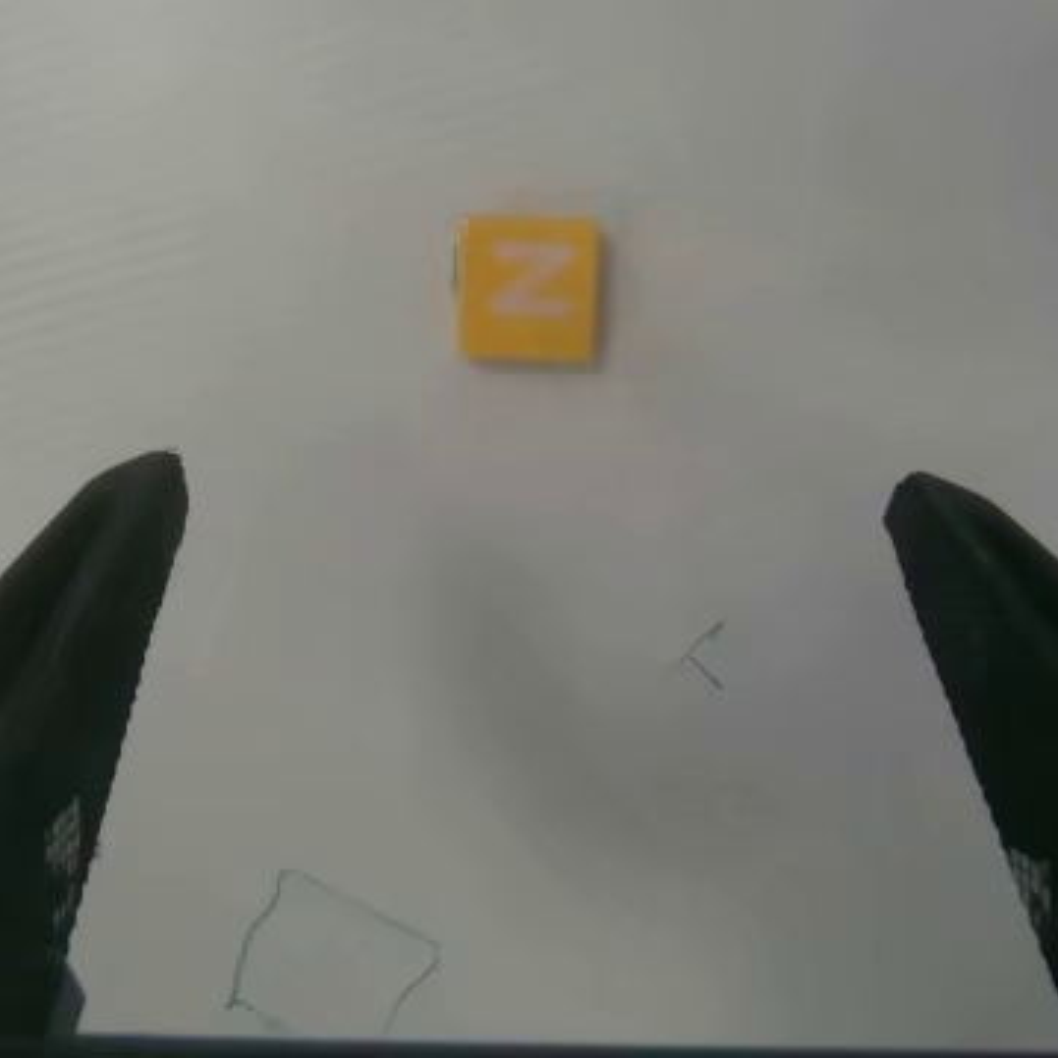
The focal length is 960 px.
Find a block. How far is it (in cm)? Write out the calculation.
Pixel: (523, 251)
Edges: (529, 216), (529, 363)
Size in the image = 363 - 216 = 147 px
True size ≈ 3.1 cm
Distance = focal length × true size / size in the image = 960 × 3.1 / 147 = 20.2 cm
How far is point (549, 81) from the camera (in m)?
0.207
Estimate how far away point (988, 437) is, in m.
0.225
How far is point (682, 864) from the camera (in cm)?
25.6
